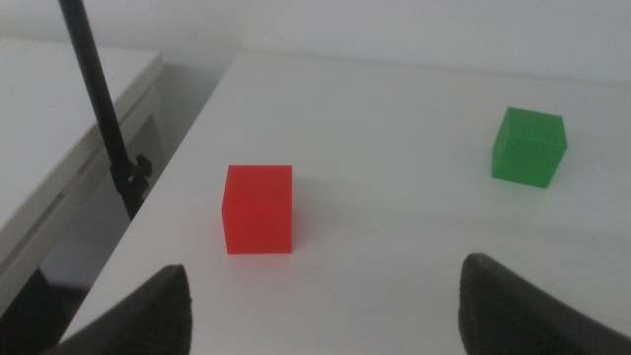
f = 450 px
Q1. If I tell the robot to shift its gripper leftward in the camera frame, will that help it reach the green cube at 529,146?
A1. no

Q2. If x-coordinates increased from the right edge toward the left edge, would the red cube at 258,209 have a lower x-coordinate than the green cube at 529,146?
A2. no

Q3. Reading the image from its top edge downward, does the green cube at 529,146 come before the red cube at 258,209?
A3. yes

